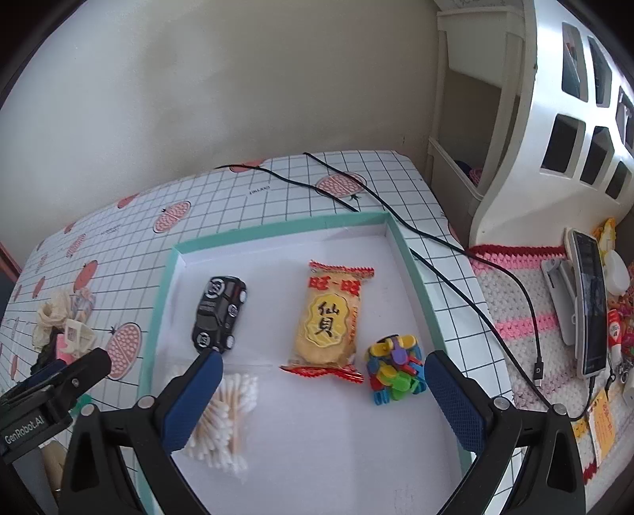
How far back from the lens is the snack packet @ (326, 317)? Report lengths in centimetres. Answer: 17.1
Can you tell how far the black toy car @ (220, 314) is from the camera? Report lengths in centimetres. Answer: 18.0
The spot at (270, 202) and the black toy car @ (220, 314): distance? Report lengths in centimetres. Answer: 18.1
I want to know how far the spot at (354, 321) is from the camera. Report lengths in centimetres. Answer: 17.3
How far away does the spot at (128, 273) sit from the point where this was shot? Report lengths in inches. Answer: 10.2
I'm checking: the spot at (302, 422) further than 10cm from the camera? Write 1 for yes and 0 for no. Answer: 1
